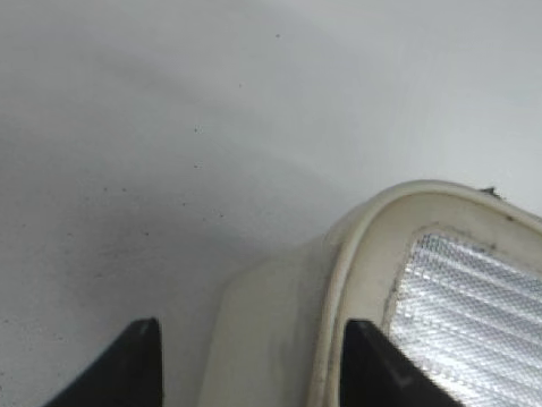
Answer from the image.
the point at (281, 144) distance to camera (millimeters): 304
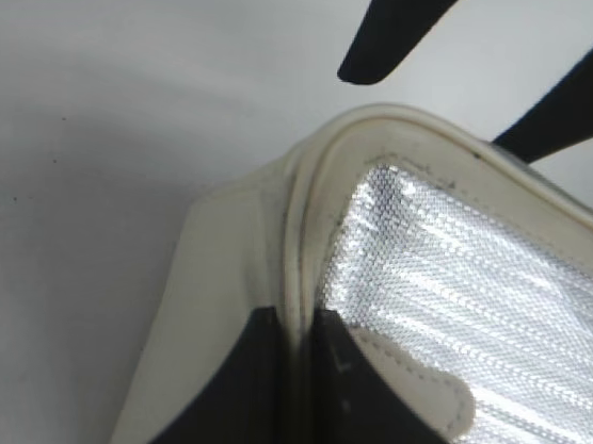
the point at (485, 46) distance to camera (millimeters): 309
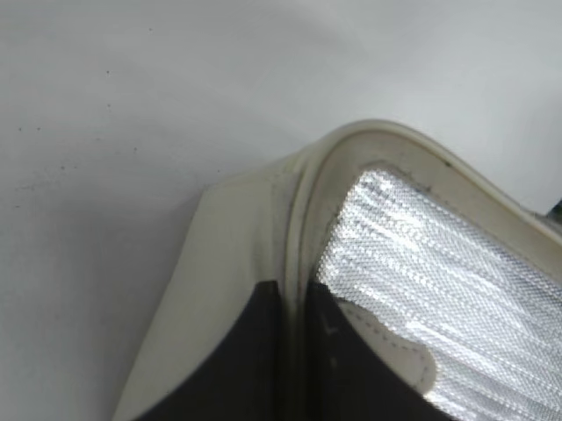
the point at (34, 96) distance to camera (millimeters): 239
